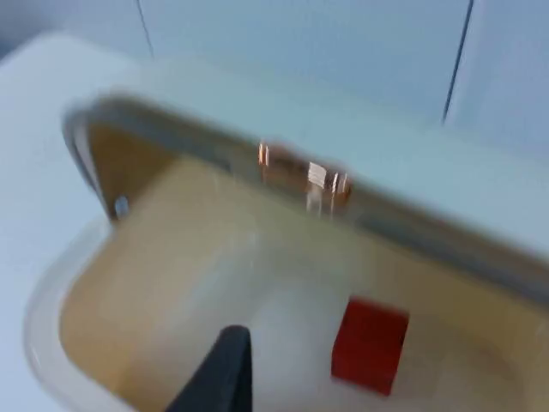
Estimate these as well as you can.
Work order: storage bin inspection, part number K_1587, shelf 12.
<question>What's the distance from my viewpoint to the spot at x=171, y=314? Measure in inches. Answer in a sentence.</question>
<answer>It's about 18.0 inches away.</answer>
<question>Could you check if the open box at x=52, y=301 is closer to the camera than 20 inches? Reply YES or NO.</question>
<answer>YES</answer>
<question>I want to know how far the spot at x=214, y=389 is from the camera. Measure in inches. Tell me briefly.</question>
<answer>3.4 inches.</answer>
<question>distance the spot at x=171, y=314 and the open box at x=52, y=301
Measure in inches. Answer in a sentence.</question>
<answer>My estimate is 4.9 inches.</answer>
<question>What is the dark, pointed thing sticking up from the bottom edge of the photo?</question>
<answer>It looks like a finger of the gripper.</answer>
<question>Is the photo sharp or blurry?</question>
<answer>Blurry and soft</answer>
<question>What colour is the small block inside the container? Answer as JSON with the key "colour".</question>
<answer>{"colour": "red"}</answer>
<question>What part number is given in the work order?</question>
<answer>The part number is K_1587.</answer>
